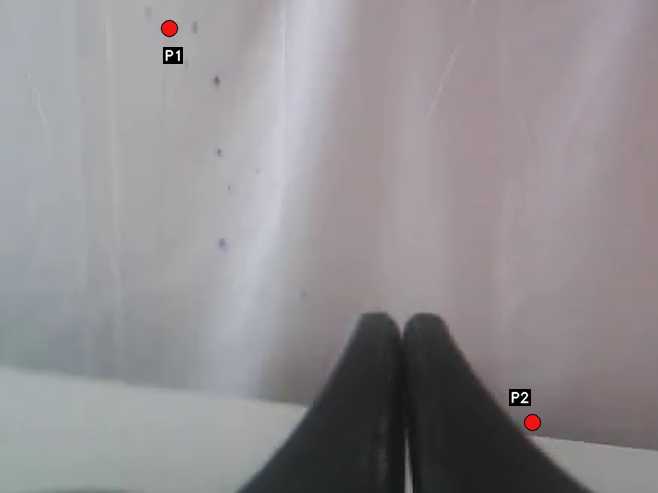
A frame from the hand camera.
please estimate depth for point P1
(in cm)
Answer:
85.7 cm.
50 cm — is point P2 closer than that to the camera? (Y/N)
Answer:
N.
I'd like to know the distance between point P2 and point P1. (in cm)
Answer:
59.3 cm.
